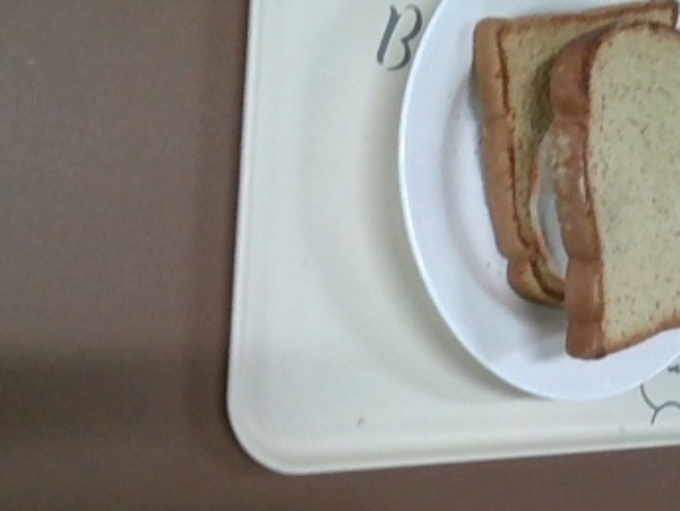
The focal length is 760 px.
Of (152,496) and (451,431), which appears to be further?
(451,431)

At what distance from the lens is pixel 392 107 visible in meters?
0.352

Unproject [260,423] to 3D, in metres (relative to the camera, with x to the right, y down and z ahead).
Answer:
(-0.034, 0.072, 0.323)

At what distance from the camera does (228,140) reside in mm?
320

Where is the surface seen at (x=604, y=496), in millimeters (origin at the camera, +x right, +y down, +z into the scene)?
(154, 140, 419)

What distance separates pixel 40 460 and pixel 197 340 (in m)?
0.074

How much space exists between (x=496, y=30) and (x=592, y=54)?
43 millimetres

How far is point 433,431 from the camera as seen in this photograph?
1.196 ft

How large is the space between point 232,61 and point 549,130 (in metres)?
0.139

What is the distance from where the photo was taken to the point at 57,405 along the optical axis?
11.45 inches

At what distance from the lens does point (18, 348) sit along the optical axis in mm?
285

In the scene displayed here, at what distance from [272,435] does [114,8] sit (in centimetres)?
17.7

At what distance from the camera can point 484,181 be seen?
0.369 m

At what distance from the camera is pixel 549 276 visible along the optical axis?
1.178ft

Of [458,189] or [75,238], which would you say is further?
[458,189]

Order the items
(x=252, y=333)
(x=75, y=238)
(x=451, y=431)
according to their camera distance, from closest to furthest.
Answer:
(x=75, y=238) < (x=252, y=333) < (x=451, y=431)

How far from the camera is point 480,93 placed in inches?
13.70

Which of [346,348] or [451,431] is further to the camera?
[451,431]

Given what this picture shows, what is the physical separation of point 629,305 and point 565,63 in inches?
4.26

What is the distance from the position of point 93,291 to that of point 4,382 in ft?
0.147

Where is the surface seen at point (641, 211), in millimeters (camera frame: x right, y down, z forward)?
(135, -20, 333)

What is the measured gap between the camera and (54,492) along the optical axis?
0.290m

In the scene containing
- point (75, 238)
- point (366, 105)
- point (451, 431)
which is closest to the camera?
point (75, 238)
